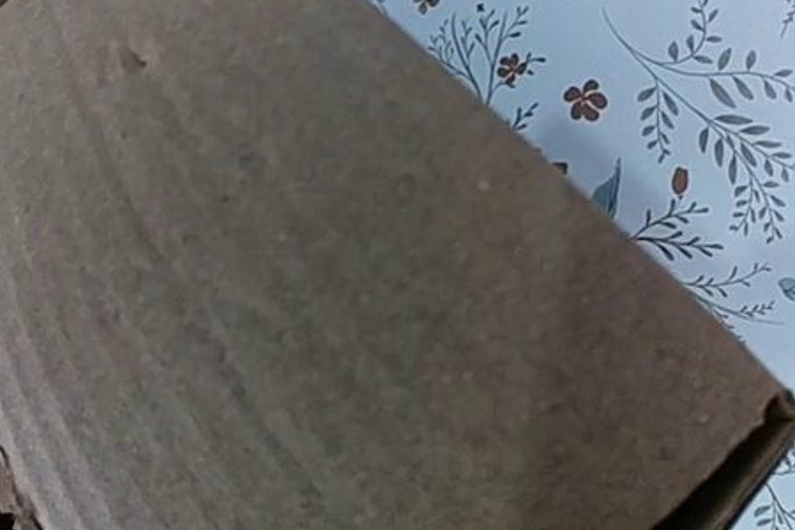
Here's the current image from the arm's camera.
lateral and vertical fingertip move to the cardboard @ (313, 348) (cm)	1.5 left; 5.6 up
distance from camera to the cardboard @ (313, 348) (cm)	4.5
